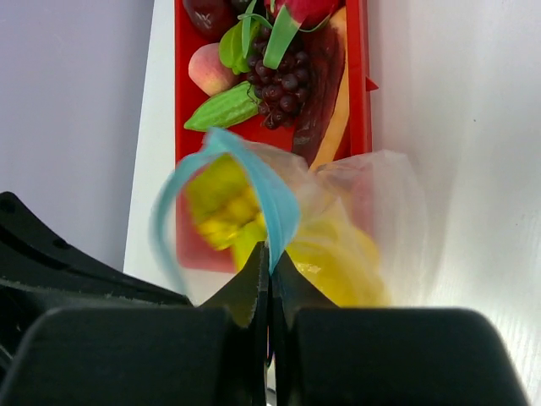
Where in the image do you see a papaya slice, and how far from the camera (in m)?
(331, 127), 0.393 m

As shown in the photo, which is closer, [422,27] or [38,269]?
[38,269]

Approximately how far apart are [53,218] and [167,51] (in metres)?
0.394

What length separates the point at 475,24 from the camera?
0.329 meters

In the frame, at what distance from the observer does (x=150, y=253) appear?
665 millimetres

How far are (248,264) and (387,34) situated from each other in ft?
1.230

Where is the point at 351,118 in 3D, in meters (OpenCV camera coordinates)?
(0.077, -0.087, 0.329)

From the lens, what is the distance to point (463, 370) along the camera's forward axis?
3.0 cm

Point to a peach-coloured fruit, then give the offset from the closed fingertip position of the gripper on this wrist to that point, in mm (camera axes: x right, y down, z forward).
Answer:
(210, 69), offset (-86, -211, 312)

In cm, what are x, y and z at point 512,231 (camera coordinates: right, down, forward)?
(22.7, 2.3, 31.1)

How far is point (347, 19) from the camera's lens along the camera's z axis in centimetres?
33.3

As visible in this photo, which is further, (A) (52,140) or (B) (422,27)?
(A) (52,140)

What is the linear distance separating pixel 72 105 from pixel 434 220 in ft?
2.155

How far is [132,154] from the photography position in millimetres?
743

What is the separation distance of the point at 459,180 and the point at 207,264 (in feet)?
1.070

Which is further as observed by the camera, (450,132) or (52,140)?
(52,140)

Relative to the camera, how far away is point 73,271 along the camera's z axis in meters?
0.167

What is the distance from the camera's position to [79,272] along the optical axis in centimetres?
16.7

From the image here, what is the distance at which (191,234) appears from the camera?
18.99 inches
